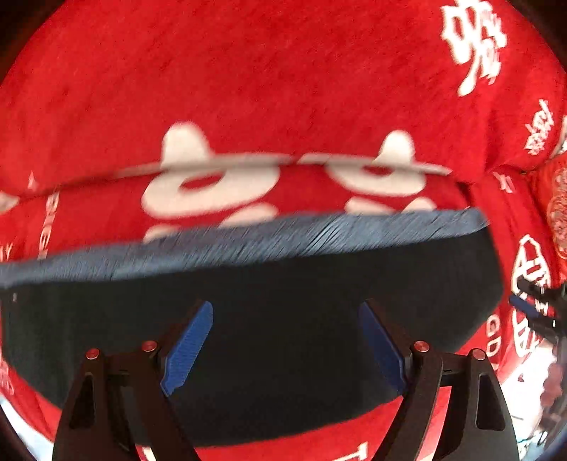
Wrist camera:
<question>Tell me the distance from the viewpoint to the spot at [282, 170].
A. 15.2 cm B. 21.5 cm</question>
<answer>B</answer>
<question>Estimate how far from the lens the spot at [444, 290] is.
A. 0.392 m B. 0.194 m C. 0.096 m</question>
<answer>B</answer>
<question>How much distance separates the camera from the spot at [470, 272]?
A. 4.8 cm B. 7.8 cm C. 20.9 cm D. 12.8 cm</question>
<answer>C</answer>
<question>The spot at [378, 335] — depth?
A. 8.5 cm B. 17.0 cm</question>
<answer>A</answer>
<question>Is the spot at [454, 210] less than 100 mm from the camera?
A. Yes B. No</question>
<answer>B</answer>
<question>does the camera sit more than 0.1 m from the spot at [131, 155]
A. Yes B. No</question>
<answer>A</answer>
